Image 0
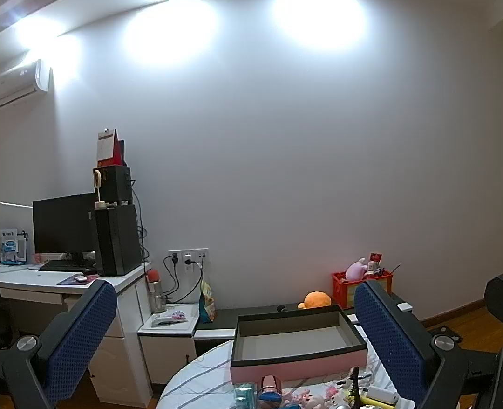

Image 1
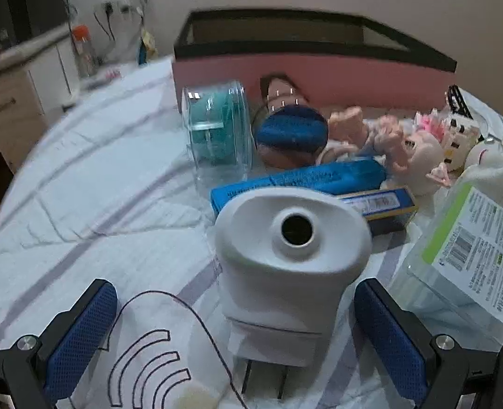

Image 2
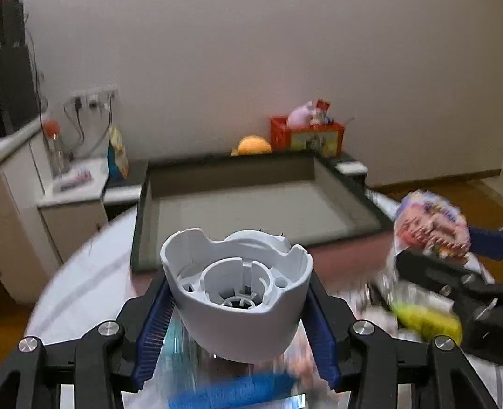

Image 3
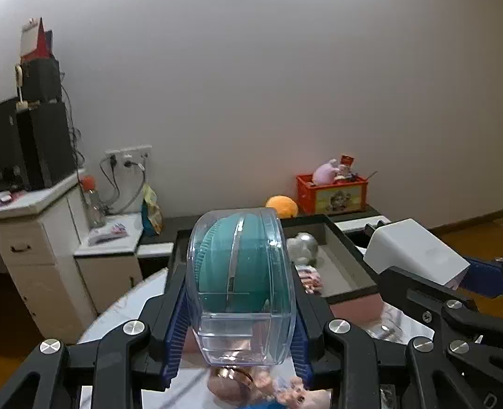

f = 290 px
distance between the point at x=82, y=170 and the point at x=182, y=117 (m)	0.58
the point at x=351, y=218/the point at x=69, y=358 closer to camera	point at x=69, y=358
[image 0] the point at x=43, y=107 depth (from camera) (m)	1.66
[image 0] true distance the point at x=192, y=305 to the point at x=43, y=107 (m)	1.81
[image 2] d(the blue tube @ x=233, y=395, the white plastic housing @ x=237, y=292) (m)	0.12
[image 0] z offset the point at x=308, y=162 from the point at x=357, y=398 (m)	1.29
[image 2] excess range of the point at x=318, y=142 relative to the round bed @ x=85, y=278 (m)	1.03
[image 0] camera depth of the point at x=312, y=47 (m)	1.65
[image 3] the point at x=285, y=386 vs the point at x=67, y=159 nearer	point at x=285, y=386
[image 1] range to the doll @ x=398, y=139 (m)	0.14
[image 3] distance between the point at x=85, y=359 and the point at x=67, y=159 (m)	1.40
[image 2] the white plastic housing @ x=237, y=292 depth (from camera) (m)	0.12
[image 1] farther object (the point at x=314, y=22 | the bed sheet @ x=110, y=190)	point at x=314, y=22
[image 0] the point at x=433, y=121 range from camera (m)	1.67
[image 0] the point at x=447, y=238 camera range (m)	1.68
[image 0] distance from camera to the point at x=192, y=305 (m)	1.61
